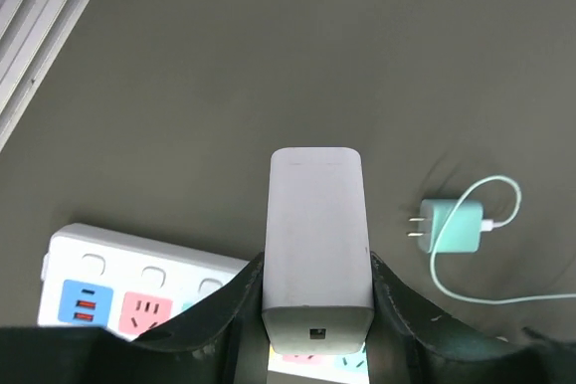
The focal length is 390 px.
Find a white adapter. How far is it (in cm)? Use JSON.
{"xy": [317, 307], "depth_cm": 10.0}
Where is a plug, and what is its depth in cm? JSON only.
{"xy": [462, 238], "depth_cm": 31.3}
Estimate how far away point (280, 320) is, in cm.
10.6
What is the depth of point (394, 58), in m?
0.302
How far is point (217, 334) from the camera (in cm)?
7.3
